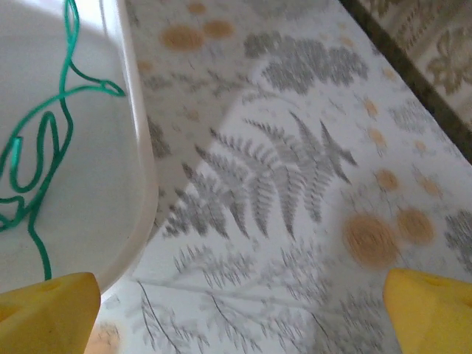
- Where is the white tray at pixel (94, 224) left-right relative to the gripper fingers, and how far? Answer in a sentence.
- Centering the tool tip on the white tray at pixel (94, 224) calls for a sideways translation of 8.6 centimetres to the left.
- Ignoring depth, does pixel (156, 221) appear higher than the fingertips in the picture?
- Yes.
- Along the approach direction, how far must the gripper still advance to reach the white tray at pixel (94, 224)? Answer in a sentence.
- Looking down the gripper's axis, the fingertips are behind the white tray at pixel (94, 224) by 7.2 centimetres.
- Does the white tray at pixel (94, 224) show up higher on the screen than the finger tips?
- Yes.
